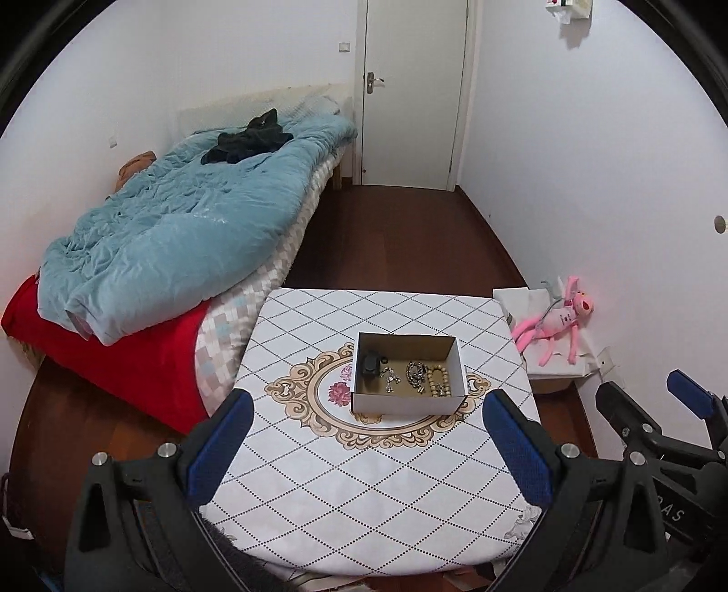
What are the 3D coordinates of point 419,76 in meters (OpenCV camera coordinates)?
(0.415, -1.811, 1.587)

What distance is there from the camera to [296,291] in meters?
0.642

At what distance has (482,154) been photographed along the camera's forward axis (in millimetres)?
1693

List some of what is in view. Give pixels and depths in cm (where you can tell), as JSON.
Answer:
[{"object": "table", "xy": [318, 492], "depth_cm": 34.1}, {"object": "box", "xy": [407, 403], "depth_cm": 40.7}, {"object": "bed", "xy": [172, 228], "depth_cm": 51.6}, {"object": "darker chain", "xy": [414, 374]}, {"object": "dark case", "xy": [369, 364], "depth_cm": 44.5}, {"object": "silvery chain", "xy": [391, 378]}]

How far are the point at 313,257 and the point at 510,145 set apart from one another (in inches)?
53.02

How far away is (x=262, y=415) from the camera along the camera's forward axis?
0.423m

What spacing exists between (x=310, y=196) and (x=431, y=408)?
0.970m

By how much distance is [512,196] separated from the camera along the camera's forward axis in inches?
54.01

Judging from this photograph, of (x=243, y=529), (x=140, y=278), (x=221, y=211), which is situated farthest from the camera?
(x=221, y=211)

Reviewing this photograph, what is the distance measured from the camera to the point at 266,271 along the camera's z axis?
690 mm

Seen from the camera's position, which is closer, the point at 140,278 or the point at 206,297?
the point at 140,278

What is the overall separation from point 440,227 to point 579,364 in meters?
1.300

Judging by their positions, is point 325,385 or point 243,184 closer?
point 325,385

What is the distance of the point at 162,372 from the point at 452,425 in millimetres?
586

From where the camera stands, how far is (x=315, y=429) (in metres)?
0.415

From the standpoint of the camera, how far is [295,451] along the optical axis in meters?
0.384

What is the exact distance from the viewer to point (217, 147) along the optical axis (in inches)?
49.19

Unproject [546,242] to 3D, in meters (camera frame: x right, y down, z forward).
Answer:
(0.837, -0.310, 1.081)
